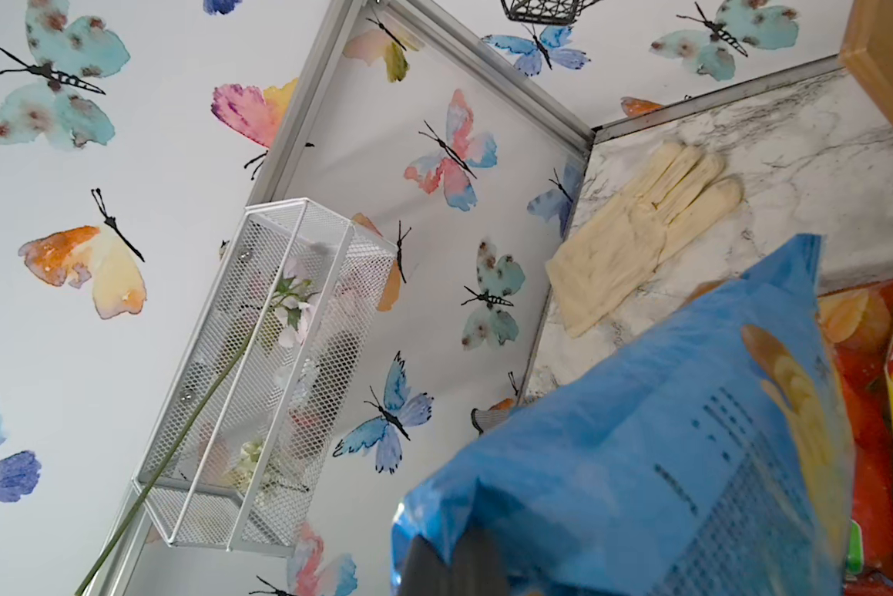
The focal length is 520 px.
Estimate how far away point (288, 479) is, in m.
0.421
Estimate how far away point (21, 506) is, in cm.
47.4
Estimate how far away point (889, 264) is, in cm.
39.6
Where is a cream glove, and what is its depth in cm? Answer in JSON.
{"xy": [666, 208], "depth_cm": 58.2}
